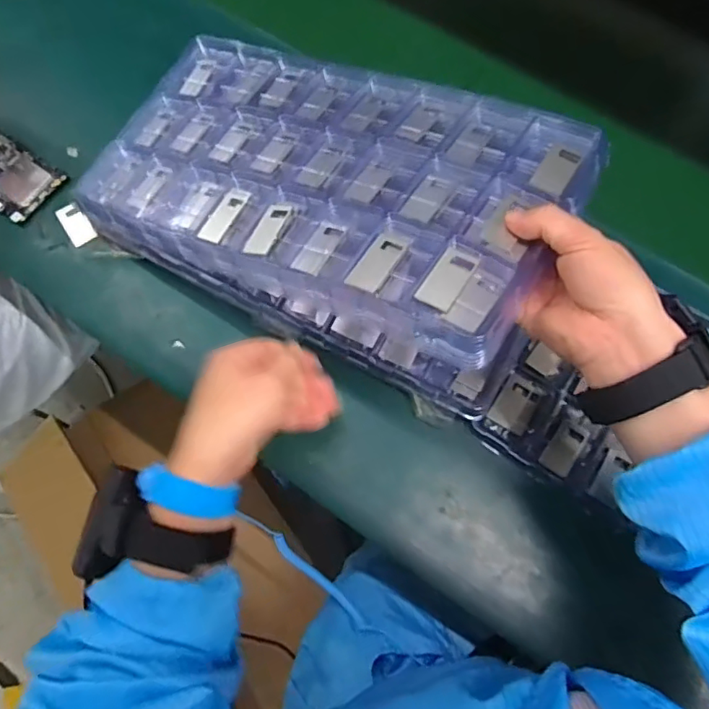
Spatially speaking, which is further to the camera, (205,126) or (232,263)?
(205,126)

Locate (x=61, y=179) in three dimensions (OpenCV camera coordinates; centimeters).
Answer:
(-28.1, -16.8, 53.2)

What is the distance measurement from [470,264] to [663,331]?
11.3 cm

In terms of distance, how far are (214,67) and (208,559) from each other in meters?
0.434

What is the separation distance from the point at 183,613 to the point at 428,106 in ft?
1.285

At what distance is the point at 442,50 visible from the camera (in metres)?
0.579

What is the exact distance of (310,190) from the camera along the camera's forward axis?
0.403 m

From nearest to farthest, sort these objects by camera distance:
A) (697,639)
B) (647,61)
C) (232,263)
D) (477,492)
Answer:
1. (697,639)
2. (232,263)
3. (477,492)
4. (647,61)

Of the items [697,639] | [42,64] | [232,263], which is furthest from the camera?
[42,64]

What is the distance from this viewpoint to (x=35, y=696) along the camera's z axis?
322mm

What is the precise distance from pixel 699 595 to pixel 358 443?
0.252 metres

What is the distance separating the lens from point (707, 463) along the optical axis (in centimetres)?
29.0

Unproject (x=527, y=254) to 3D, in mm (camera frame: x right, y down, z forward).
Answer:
(107, -62, 343)

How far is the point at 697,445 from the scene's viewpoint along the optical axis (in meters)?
0.291

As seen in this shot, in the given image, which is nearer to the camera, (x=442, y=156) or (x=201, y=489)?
(x=201, y=489)

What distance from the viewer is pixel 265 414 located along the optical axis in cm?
36.6

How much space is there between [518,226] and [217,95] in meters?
0.309

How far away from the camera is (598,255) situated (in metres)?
0.309

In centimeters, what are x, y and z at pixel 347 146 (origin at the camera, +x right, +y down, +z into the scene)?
(-0.5, -15.7, 41.8)

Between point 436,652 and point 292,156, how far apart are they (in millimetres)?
438

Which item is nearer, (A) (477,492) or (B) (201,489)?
(B) (201,489)

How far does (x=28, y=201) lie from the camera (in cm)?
52.1

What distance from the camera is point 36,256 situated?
509 millimetres
